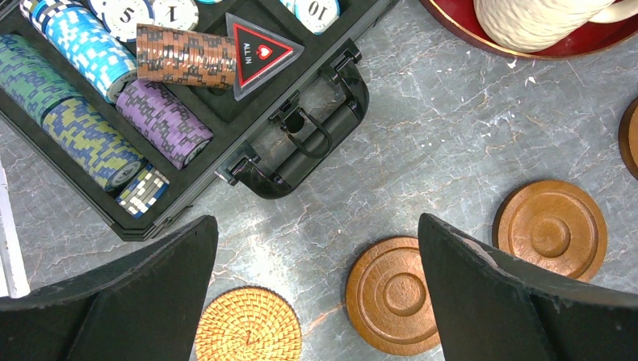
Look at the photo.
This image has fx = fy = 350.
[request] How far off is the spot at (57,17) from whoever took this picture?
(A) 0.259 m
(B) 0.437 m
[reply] A
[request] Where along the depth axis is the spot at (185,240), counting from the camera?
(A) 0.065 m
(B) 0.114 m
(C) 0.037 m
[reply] B
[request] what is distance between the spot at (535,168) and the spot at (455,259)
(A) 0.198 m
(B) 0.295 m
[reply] B
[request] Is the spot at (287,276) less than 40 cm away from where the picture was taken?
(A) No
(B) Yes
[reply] B
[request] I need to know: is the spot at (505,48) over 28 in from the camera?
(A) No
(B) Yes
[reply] A
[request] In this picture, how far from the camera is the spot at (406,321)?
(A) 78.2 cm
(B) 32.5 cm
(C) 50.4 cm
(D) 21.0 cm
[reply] B
